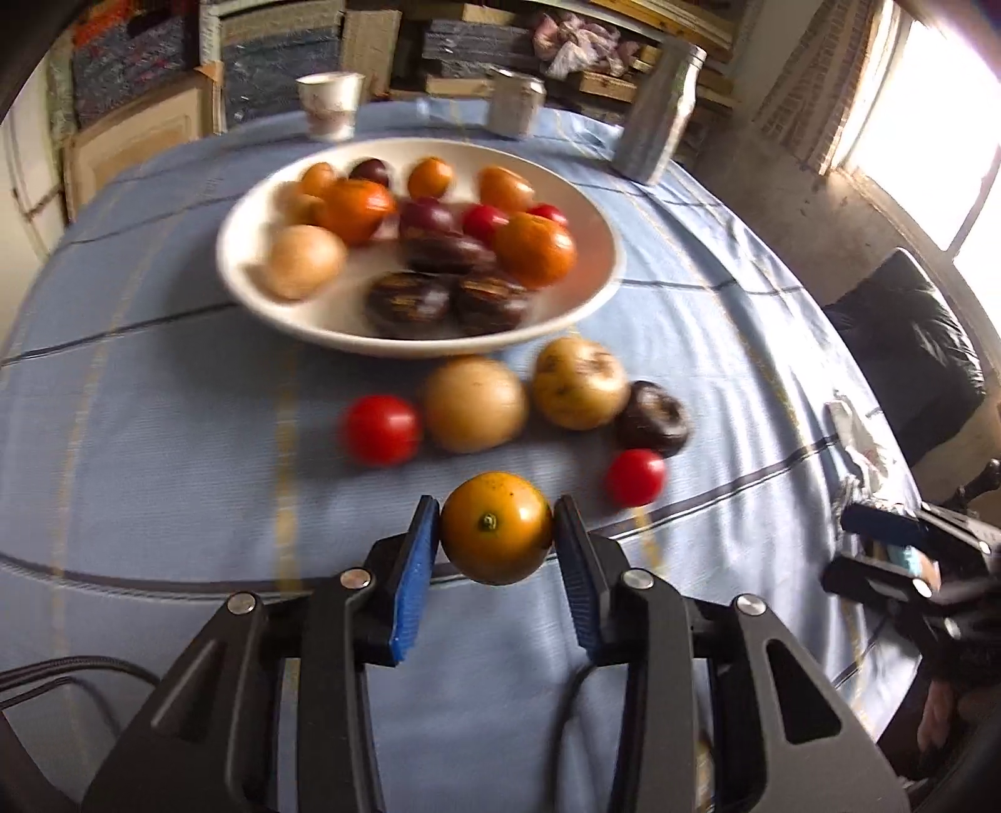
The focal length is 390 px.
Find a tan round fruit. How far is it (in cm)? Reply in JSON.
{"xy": [475, 404], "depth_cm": 15.0}
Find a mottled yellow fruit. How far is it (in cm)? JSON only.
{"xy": [580, 382], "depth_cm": 15.7}
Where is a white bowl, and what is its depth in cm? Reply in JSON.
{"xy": [261, 307], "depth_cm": 14.4}
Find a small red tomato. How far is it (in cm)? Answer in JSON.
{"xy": [633, 476], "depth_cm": 15.5}
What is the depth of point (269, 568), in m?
0.126
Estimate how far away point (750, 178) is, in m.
1.106
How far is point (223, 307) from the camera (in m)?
0.187
